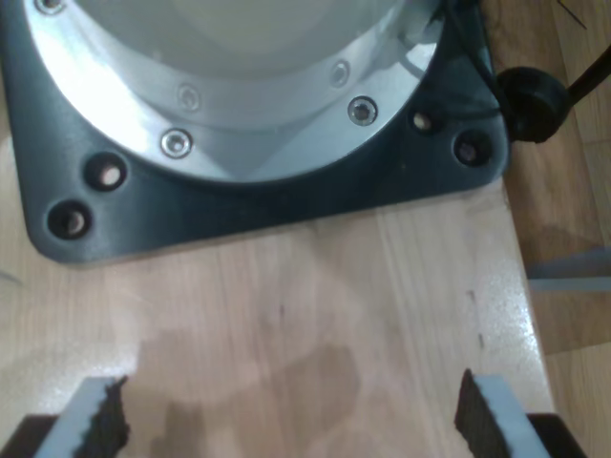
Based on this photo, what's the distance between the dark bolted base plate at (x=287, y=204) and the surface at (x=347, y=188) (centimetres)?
It's about 2 cm.
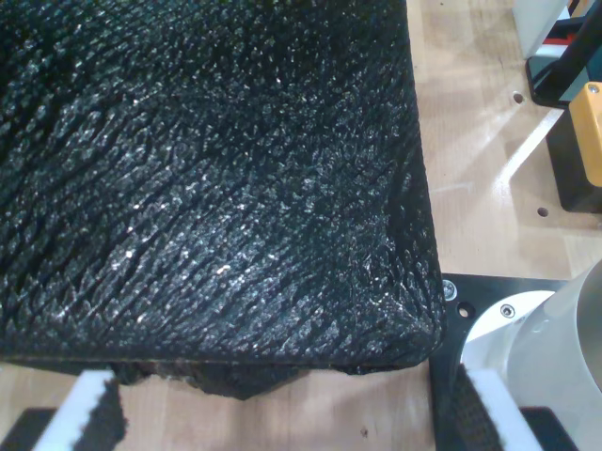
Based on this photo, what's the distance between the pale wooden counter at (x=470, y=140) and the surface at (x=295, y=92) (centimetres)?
It's about 17 cm.
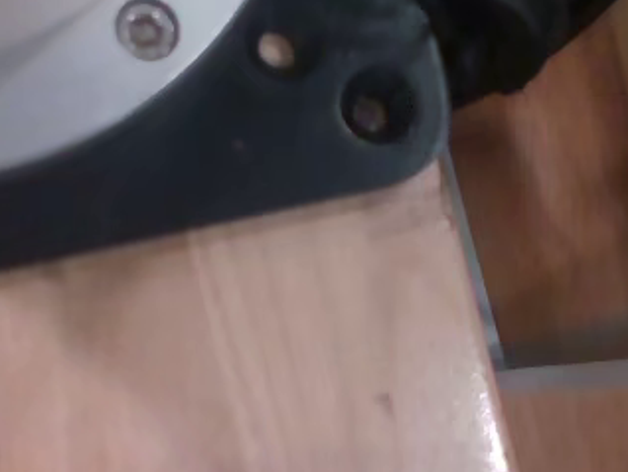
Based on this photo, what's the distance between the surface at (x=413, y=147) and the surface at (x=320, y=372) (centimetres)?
It's about 4 cm.
